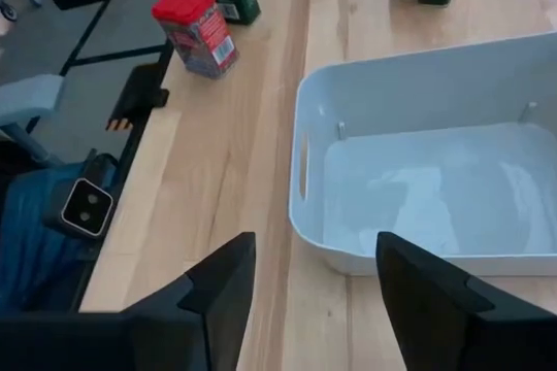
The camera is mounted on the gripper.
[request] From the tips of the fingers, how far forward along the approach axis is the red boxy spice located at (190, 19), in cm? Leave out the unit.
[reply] 26.8
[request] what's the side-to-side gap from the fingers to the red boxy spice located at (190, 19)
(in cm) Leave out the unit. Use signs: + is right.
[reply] -10.5
